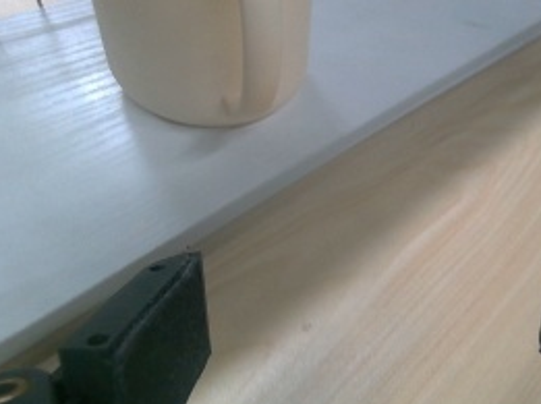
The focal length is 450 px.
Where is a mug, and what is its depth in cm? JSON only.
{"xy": [204, 56], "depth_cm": 16.4}
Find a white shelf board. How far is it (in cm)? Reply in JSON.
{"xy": [7, 208], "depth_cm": 15.4}
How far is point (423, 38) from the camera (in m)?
0.255
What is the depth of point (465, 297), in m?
0.181
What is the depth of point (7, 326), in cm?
13.2
